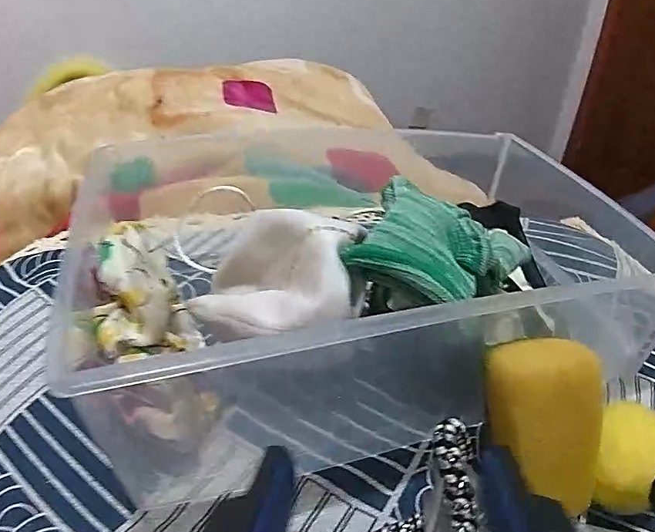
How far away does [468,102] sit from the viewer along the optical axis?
75.34 inches

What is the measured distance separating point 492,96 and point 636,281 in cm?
202.8

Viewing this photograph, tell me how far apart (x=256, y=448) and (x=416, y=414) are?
59mm

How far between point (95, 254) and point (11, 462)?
9.1 cm

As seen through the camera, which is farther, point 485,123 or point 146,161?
point 485,123

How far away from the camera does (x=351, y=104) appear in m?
0.809

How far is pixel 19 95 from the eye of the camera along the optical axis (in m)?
1.189

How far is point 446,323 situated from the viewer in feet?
0.429

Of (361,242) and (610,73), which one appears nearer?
(361,242)

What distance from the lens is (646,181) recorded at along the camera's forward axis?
171.3 cm

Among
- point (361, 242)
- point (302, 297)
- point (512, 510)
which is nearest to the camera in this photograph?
point (512, 510)

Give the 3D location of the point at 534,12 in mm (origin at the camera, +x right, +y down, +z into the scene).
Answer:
(846, -1154, 1732)

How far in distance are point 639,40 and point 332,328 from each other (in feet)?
7.388

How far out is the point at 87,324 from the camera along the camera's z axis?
135mm

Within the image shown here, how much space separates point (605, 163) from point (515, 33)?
2.432ft

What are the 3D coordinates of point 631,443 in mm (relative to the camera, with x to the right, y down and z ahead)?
(111, 62, 139)

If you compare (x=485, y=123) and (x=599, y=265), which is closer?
(x=599, y=265)

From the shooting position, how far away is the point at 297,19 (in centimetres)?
145.0

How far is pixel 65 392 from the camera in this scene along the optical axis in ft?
0.319

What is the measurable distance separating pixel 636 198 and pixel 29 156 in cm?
185.9

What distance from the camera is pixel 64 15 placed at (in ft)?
3.686

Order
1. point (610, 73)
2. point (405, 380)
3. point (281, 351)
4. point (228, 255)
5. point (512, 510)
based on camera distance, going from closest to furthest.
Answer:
point (512, 510)
point (281, 351)
point (405, 380)
point (228, 255)
point (610, 73)

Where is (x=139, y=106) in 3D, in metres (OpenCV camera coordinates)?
(-0.290, -0.249, 0.657)
